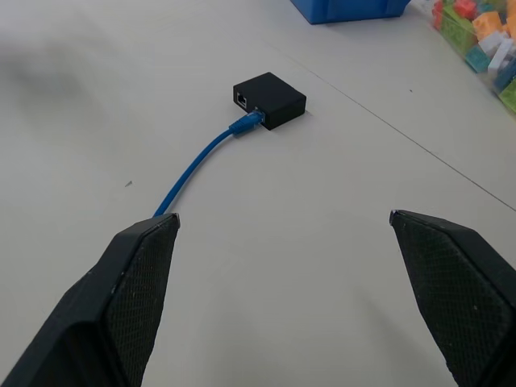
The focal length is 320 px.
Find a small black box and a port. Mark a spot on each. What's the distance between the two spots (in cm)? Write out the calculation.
Small black box: pixel (266, 93), depth: about 29.0 cm
Port: pixel (243, 101), depth: about 29.7 cm
Difference across the image: about 2.2 cm
Depth difference = 29.7 - 29.0 = 0.7 cm
Straight-line distance = sqrt(difference across the image^2 + depth difference^2) = sqrt(2.2^2 + 0.7^2) = 2.3 cm
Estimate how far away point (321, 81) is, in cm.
34.0
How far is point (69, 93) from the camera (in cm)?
30.9
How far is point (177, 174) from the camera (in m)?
0.245
